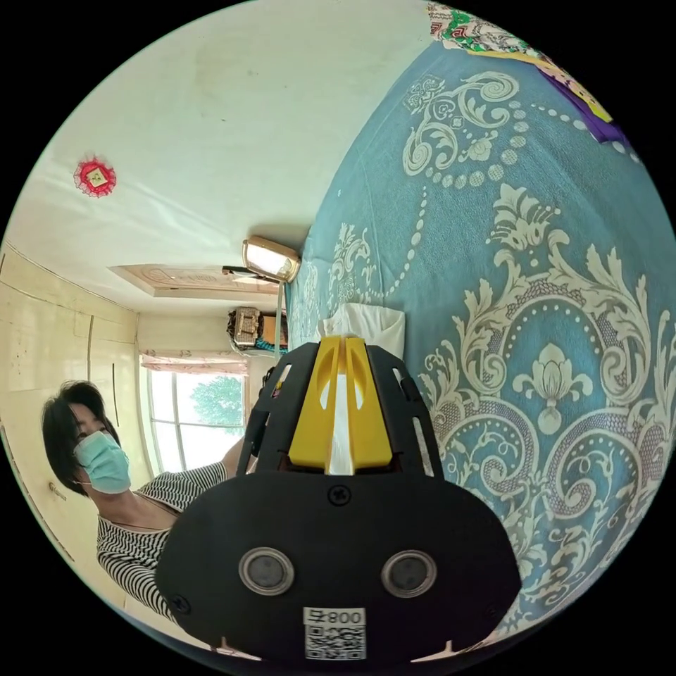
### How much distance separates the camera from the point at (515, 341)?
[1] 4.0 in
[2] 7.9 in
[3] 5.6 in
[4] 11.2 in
[3]

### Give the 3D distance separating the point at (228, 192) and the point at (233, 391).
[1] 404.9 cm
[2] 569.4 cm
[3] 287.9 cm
[1]

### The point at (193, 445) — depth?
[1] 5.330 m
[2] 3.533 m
[2]

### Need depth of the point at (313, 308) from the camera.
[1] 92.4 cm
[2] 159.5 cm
[1]

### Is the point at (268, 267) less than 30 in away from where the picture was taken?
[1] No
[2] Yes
[1]

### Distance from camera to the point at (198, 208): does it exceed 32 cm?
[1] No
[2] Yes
[2]

